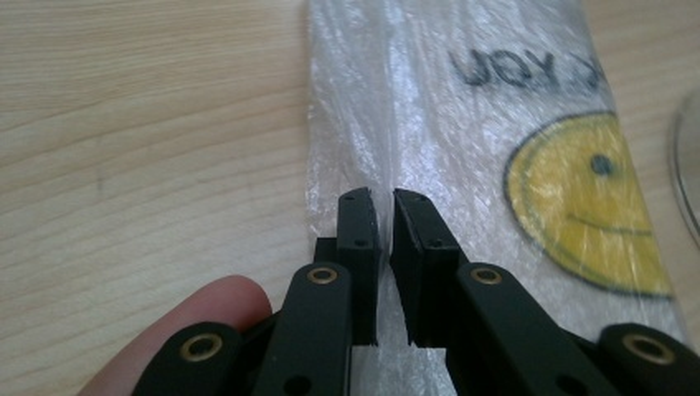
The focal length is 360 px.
**Okay, the bag at (x=461, y=141) versus the spot at pixel (x=137, y=53): which one's closer to the camera?**
The bag at (x=461, y=141).

**Please report the distance between the lens and the spot at pixel (x=225, y=91).**
133 mm.

**ok so the spot at pixel (x=545, y=61) and the spot at pixel (x=395, y=88), which one is further away from the camera in this shot**
The spot at pixel (x=545, y=61).

**Estimate depth: the spot at pixel (x=626, y=165).**
135 mm.

**What's the distance from my viewpoint to the spot at pixel (x=297, y=50)?**
143 mm.

